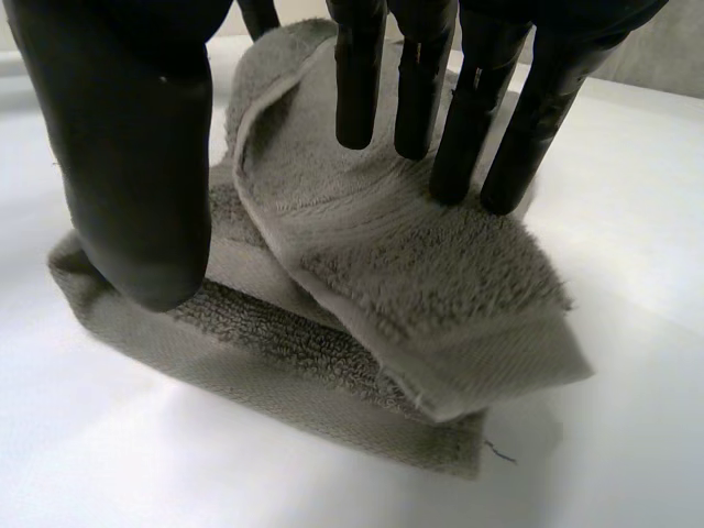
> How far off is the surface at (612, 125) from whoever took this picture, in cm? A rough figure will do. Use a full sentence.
The surface at (612, 125) appears at a camera distance of 42 centimetres.
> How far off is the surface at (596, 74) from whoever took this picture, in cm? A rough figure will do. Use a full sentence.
The surface at (596, 74) appears at a camera distance of 62 centimetres.
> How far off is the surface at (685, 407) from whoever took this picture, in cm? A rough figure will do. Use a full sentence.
The surface at (685, 407) appears at a camera distance of 14 centimetres.
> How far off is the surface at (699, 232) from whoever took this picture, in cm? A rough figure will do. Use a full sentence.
The surface at (699, 232) appears at a camera distance of 24 centimetres.
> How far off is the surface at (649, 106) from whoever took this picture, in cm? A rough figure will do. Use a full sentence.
The surface at (649, 106) appears at a camera distance of 50 centimetres.
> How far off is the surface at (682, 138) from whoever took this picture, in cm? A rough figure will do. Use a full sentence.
The surface at (682, 138) appears at a camera distance of 40 centimetres.
